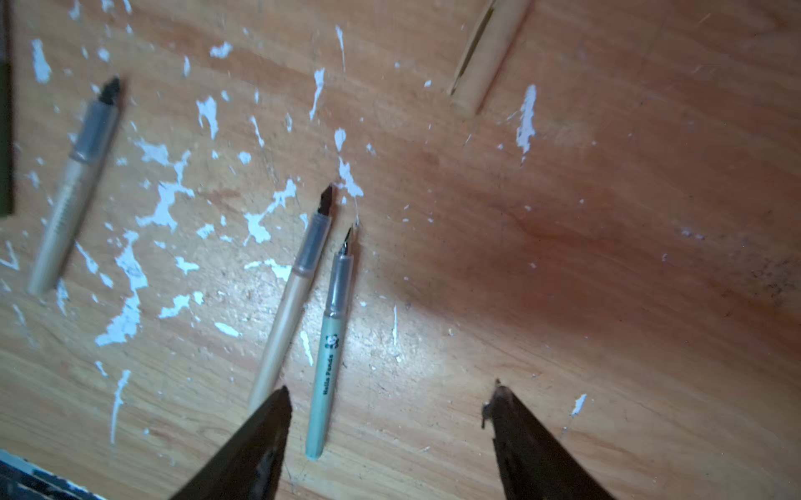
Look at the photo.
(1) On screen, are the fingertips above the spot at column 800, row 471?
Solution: Yes.
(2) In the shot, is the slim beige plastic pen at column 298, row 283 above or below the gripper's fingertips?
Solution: The slim beige plastic pen at column 298, row 283 appears above the gripper's fingertips in the shot.
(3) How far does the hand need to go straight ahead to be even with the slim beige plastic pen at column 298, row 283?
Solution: The gripper's remaining advance to be level with the slim beige plastic pen at column 298, row 283 is 5.9 centimeters.
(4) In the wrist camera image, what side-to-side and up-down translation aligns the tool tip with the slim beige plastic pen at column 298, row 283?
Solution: The planar move that aligns the end effector with the slim beige plastic pen at column 298, row 283 is 4.6 centimeters left and 0.4 centimeters up.
